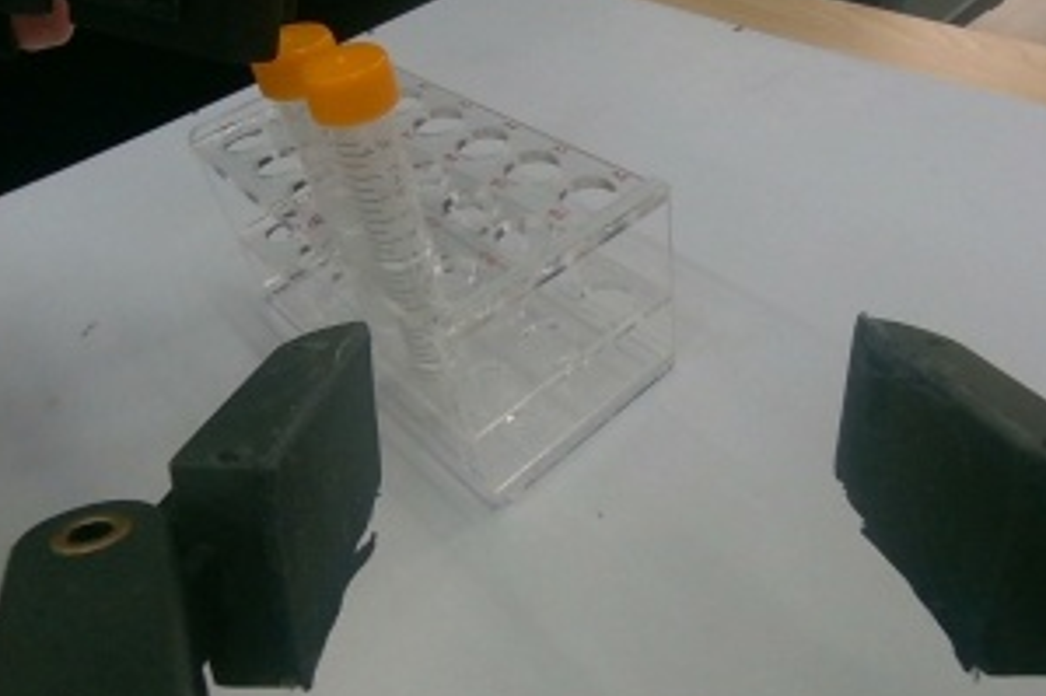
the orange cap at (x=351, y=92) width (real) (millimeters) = 20
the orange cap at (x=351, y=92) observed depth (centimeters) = 16.6
